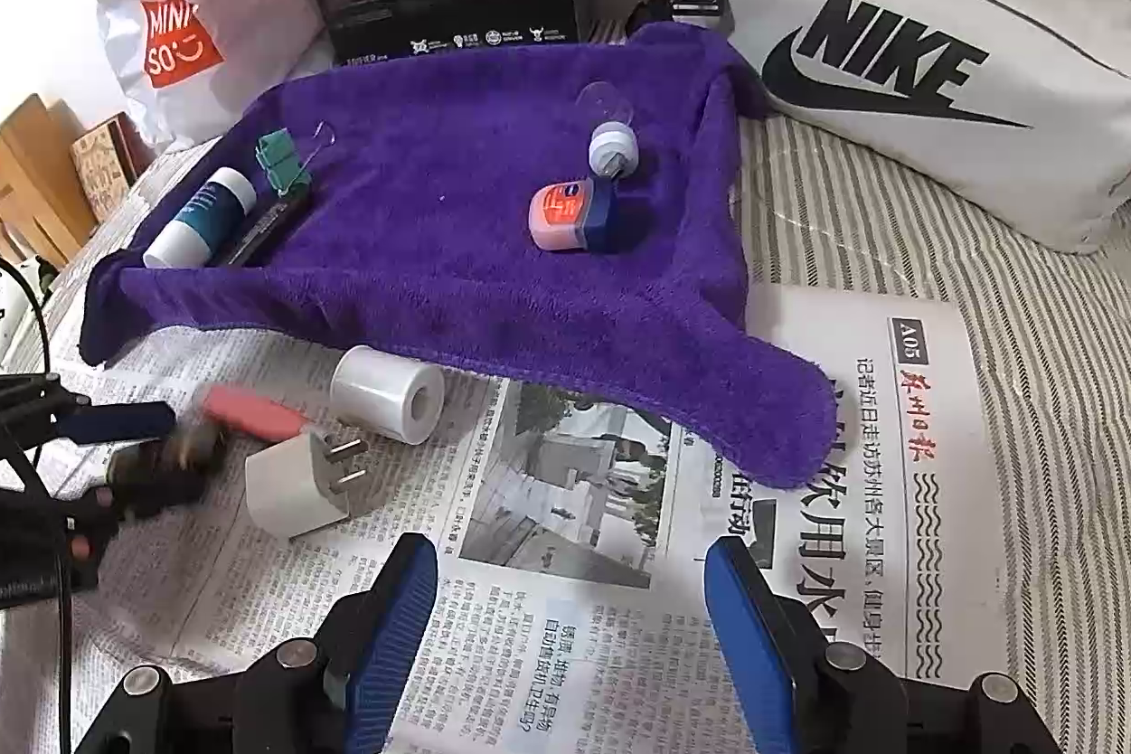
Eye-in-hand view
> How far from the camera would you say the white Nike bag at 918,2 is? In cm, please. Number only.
17
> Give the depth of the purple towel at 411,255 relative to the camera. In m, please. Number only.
0.24
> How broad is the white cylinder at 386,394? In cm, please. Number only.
3
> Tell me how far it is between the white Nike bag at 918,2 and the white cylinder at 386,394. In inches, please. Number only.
11
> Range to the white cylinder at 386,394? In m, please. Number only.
0.18
